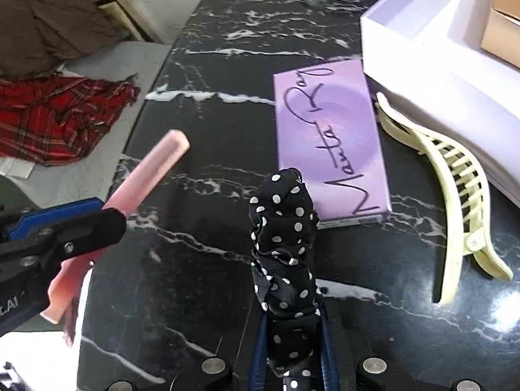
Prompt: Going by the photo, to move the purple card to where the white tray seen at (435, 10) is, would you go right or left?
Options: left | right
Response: right

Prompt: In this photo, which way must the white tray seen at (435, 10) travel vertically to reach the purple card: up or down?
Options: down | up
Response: down

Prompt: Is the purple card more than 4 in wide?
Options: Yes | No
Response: No

